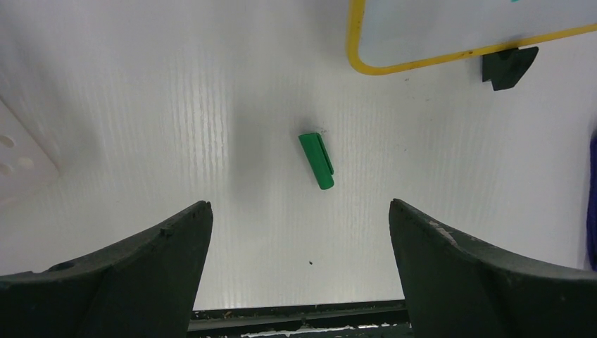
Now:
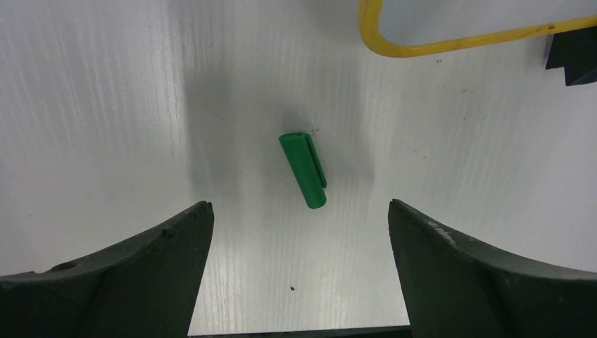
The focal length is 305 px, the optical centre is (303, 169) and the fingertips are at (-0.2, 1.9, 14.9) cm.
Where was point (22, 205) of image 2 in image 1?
[114, 193]
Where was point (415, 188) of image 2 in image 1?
[401, 174]
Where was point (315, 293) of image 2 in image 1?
[328, 267]
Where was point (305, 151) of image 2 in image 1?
[317, 146]
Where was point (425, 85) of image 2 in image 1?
[399, 96]
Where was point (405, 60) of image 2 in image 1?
[381, 78]
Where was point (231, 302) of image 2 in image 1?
[260, 276]
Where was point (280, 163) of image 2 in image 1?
[299, 156]
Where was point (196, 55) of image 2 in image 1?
[242, 82]
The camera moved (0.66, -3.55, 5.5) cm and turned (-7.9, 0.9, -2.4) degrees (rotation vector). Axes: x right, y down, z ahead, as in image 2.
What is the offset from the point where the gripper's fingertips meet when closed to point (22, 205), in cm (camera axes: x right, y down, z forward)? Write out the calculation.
Match in image 1: (114, 193)
Lens distortion: small
Without the rotation = (114, 193) rotated by (7.9, -0.9, 2.4) degrees = (107, 143)
Parallax in x = 107 - 22 = 85 px
Pixels from centre = 107 - 303 = -196 px
Depth = (focal length × move right - pixels from centre × move ahead) / parallax = (305 × 0.66 - (-196) × 5.5) / 85 = (201.3 - (-1078)) / 85 = 1279.3 / 85 = 15.1 cm
Right of the camera ≈ -14.1 cm
Down from the camera ≈ 1.8 cm
From the fingertips = (right, down, depth) - fingertips = (-14.1, 1.8, 15.1) - (-0.2, 1.9, 14.9) = (-13.9, -0.1, 0.2) cm
Would the fingertips close on that exact spot? no
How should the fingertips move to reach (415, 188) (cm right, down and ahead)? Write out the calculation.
Match in image 1: (401, 174)
Lens distortion: small
Without the rotation = (401, 174) rotated by (7.9, -0.9, 2.4) degrees = (397, 136)
Parallax in y = 136 - 188 = -52 px
Pixels from centre = 136 - 169 = -33 px
Depth = (focal length × move down - pixels from centre × move ahead) / parallax = (305 × (-3.55) - (-33) × 5.5) / (-52) = (-1082.75 - (-181.5)) / (-52) = -901.25 / (-52) = 17.3 cm
Right of the camera = (x - centre x) × depth / focal length = (415 - 303) × 17.3 / 305 = 6.4 cm
Down from the camera = (y - centre y) × depth / focal length = (188 - 169) × 17.3 / 305 = 1.1 cm
From the fingertips = (right, down, depth) - fingertips = (6.4, 1.1, 17.3) - (-0.2, 1.9, 14.9) = (6.6, -0.8, 2.4) cm
Would the fingertips close on that exact spot? no
